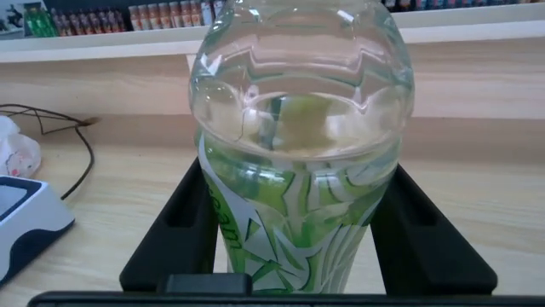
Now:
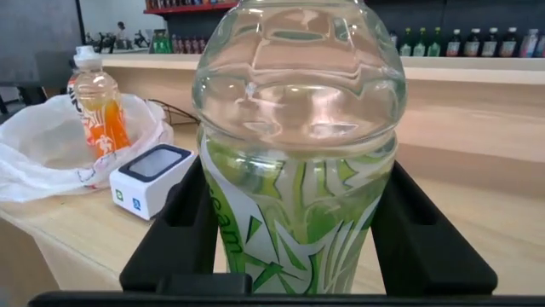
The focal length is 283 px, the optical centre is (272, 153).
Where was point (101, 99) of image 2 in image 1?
out of view
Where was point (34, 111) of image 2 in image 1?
out of view
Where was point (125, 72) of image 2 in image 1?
out of view
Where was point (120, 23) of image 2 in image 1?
out of view
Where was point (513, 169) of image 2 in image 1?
[421, 134]
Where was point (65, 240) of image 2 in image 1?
out of view
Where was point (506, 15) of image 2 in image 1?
out of view
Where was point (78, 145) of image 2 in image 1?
out of view
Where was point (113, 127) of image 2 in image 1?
out of view
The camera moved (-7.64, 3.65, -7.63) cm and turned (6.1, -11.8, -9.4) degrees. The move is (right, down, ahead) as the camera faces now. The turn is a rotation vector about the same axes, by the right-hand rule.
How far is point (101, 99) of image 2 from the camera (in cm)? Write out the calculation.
Same point in image 1: out of view, so can't triangulate
Depth: about 49.6 cm
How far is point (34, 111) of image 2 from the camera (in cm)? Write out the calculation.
Same point in image 1: out of view, so can't triangulate
Depth: about 58.1 cm
